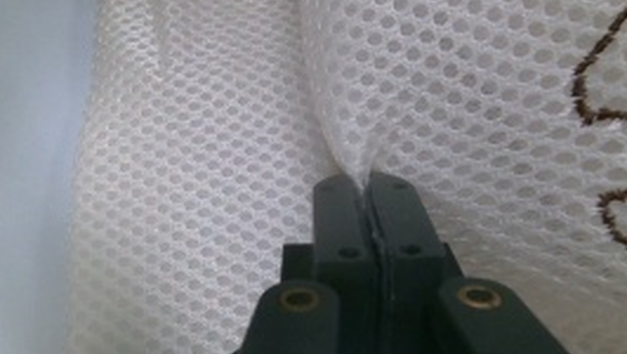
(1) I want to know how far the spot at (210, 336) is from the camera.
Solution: 10.0 cm
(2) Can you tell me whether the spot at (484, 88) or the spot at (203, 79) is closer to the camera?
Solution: the spot at (484, 88)
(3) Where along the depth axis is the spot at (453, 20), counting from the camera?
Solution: 8.6 cm
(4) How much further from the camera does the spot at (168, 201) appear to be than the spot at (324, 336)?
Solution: 6.9 cm
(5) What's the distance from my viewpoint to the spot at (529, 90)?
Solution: 8.0 cm
